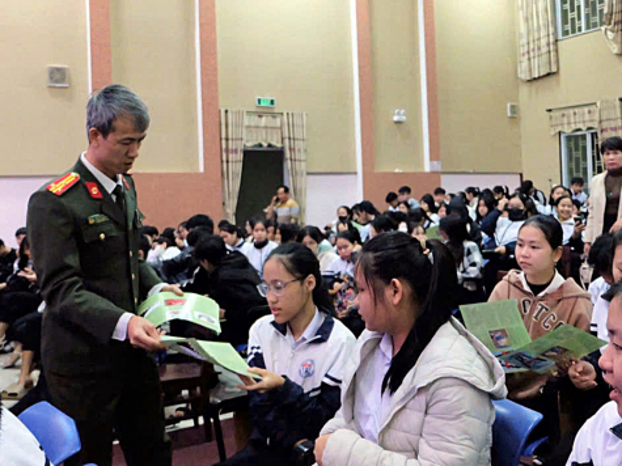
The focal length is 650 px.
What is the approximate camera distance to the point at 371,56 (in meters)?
12.4

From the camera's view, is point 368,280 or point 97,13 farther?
point 97,13

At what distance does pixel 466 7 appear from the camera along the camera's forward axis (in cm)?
1343

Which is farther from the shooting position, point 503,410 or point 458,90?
point 458,90

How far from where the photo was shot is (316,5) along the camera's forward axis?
38.7 feet

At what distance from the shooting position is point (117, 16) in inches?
398

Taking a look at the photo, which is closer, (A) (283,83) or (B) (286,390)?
(B) (286,390)

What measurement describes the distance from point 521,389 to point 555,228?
908 millimetres

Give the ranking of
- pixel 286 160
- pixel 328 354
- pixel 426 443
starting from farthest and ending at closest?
pixel 286 160 > pixel 328 354 > pixel 426 443

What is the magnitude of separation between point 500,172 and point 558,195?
17.1 feet

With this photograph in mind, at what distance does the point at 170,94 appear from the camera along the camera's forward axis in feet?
34.6

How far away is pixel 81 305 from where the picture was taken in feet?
5.92

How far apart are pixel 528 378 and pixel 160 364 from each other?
226 cm

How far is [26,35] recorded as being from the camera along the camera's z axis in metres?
9.52

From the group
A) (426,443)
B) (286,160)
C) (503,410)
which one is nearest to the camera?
(426,443)

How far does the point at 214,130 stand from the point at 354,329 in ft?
24.2

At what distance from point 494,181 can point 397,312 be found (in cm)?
1291

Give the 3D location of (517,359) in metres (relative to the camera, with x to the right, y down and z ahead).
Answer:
(0.66, 0.40, 2.08)

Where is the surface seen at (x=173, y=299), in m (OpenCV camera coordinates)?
(-0.42, 0.20, 2.00)

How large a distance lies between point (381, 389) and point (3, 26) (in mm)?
9569

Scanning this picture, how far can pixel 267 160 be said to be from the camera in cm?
1183

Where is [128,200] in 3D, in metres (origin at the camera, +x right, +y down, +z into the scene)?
(-0.58, -0.10, 2.06)

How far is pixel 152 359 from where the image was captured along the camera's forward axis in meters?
2.06
